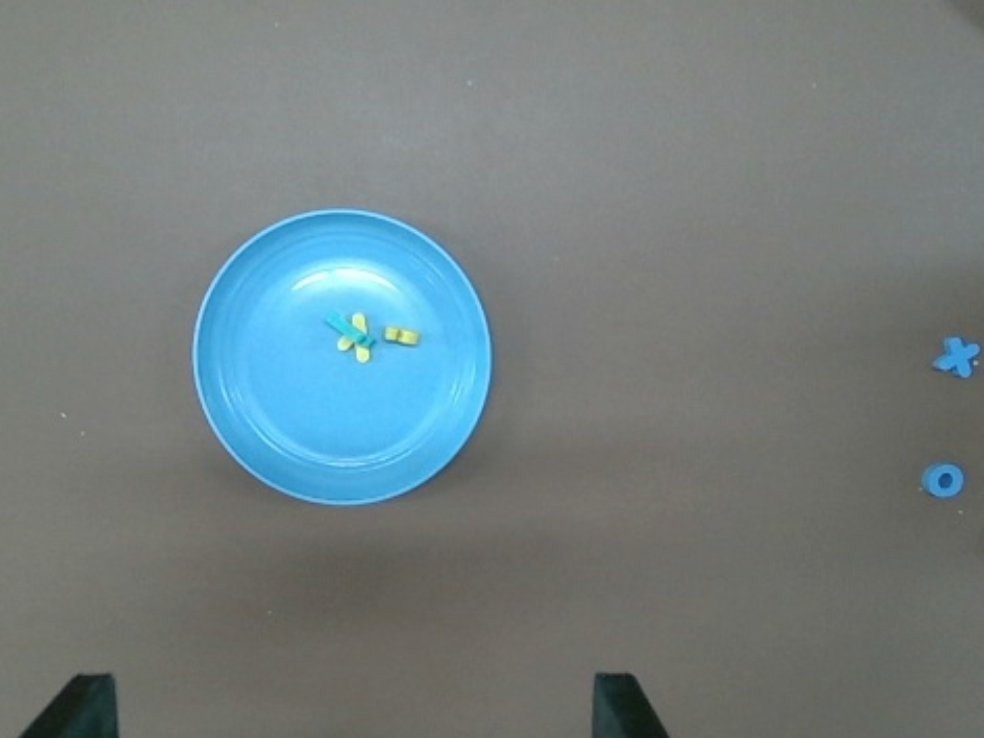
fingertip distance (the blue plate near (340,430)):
398 millimeters
